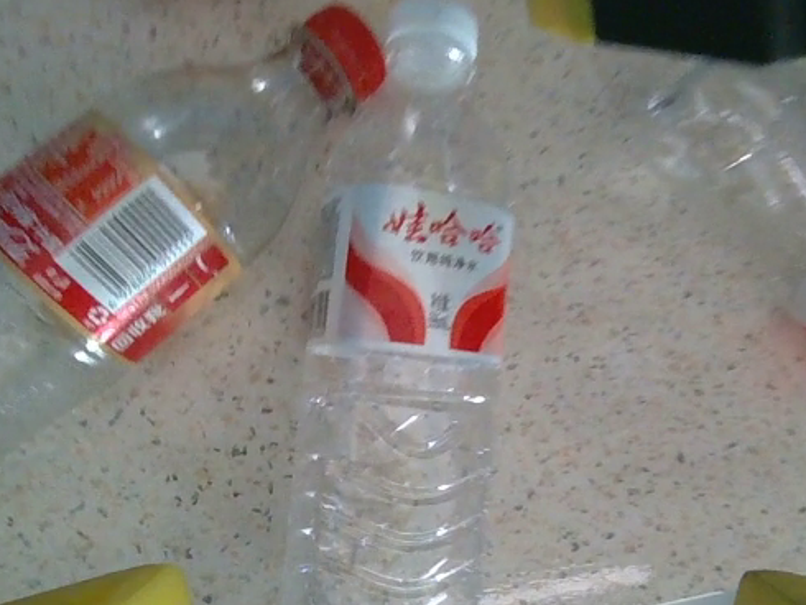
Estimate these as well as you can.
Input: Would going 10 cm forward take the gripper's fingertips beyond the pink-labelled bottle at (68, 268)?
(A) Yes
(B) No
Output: A
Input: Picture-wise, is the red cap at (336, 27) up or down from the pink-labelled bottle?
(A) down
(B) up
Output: B
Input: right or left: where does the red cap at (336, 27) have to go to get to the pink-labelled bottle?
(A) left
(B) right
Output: A
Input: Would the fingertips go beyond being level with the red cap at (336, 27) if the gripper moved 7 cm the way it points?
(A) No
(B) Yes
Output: A
